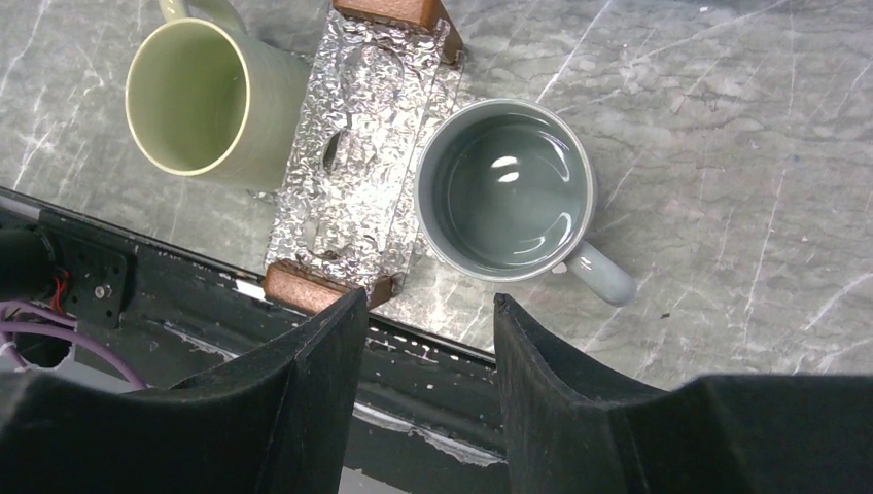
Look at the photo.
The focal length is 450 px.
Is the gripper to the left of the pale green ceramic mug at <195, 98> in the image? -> No.
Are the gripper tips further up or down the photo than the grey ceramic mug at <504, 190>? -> Down.
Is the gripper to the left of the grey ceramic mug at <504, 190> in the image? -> Yes.
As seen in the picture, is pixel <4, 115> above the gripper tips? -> Yes.
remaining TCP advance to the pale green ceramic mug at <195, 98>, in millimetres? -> 199mm.
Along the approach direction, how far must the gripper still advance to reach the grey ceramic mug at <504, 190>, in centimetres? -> 13.7cm.
